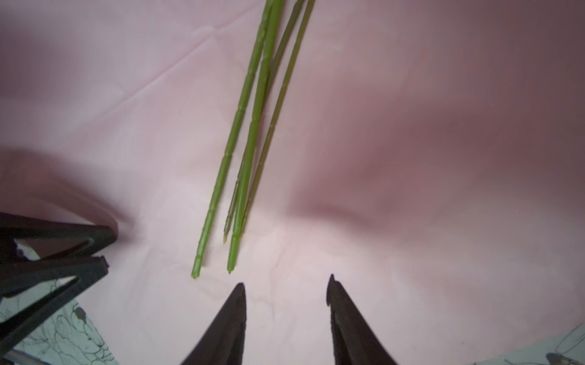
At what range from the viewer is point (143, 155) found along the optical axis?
0.15 m

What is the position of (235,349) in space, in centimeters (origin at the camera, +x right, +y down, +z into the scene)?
(-1.9, 6.1, 7.7)

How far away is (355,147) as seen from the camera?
5.14 inches

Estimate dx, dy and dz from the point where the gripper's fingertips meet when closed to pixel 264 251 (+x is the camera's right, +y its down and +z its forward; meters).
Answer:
(-0.016, 0.000, 0.057)

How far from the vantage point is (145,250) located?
0.542ft

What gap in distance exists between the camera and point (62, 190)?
0.541 feet

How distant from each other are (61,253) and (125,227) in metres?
0.04

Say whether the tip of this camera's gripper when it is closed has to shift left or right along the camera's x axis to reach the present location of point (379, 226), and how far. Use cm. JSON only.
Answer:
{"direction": "right", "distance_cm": 6.3}

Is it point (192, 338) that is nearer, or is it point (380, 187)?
point (380, 187)

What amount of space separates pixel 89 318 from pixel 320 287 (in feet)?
0.70

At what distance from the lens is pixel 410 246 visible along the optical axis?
0.14 metres

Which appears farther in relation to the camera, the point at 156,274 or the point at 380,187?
the point at 156,274

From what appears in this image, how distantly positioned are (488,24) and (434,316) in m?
0.17

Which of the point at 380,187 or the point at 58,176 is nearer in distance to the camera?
the point at 380,187

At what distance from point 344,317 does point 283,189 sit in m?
0.08

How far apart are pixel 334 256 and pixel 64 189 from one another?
0.22 m

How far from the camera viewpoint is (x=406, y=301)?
145 millimetres

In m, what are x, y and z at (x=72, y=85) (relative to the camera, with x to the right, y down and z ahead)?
(-0.154, -0.062, 0.147)

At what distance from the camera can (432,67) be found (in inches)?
4.64

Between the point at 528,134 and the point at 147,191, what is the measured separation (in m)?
0.25

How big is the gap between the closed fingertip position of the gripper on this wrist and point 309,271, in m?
0.06

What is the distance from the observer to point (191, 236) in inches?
6.17

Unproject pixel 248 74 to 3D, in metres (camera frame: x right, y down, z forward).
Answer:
(-0.025, -0.061, 0.131)

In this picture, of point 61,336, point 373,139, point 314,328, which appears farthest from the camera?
point 61,336

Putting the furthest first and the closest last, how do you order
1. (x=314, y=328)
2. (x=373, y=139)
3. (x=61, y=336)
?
(x=61, y=336) → (x=314, y=328) → (x=373, y=139)

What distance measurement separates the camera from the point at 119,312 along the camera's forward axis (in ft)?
0.59

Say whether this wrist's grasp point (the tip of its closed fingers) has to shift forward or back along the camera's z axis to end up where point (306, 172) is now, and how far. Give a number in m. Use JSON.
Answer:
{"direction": "forward", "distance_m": 0.043}
